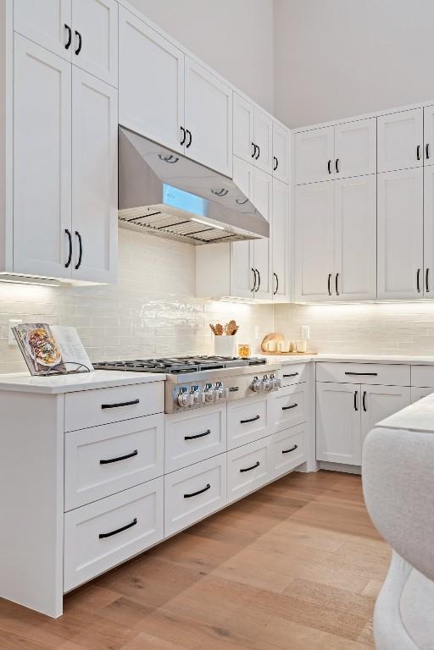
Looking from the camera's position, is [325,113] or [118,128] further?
[325,113]

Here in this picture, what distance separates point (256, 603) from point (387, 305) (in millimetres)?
3160

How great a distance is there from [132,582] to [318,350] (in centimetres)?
312

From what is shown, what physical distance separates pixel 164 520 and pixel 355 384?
2.15 m

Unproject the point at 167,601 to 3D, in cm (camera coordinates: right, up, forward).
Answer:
(-21, -116, 232)

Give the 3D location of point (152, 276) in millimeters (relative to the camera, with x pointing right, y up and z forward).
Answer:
(-445, 335, 3807)

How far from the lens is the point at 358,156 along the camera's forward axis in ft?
15.4

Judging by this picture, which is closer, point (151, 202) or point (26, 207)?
point (26, 207)

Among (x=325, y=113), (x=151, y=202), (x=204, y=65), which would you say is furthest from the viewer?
(x=325, y=113)

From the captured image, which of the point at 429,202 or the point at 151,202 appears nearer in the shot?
the point at 151,202

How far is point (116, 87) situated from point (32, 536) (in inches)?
89.8

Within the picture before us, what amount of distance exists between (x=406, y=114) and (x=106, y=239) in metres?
2.91

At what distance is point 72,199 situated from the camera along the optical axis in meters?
2.74

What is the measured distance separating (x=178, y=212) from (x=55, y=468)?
1.61m

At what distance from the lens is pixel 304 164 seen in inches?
195

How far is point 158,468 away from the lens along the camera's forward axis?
277 cm

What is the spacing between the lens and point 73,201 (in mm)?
2748

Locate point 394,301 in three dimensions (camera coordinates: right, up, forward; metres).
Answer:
(1.48, 0.19, 4.63)

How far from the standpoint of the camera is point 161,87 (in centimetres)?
332

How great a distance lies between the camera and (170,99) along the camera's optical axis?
3.40m

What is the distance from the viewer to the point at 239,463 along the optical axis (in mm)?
3477

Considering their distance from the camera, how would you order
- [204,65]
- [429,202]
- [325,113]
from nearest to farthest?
[204,65]
[429,202]
[325,113]

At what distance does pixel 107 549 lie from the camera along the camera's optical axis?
2.44 m
